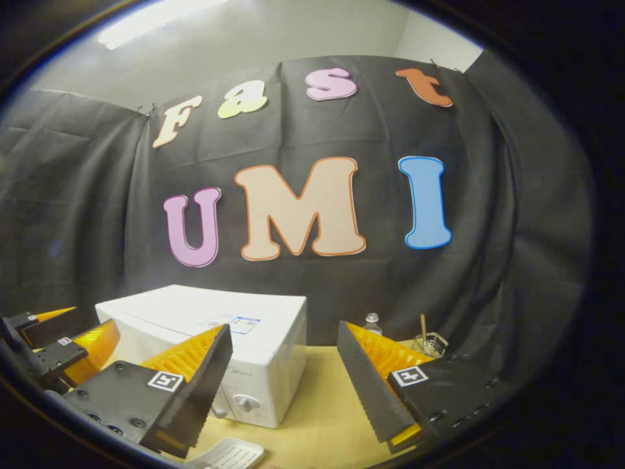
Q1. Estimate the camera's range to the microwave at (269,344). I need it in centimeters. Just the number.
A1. 24.3

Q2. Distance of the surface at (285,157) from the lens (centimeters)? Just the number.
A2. 59.5

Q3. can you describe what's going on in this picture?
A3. it's a fisheye view of a light wooden table with a boxy white appliance on it, and black and orange gripper fingers reaching in from the sides. behind the table hangs a black curtain with colourful cut-out letters spelling "fast umi". a light is on at the top left.

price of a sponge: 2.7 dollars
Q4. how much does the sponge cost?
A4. the sponge costs 2.7 dollars.

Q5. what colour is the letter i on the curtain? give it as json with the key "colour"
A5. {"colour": "blue"}

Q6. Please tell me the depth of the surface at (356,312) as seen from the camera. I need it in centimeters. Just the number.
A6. 55.7

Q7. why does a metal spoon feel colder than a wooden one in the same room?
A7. metal conducts heat away from your hand faster than wood does.

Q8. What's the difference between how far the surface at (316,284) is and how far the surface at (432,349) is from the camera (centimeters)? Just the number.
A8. 19.7

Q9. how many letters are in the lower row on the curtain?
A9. there are three letters in the lower row.

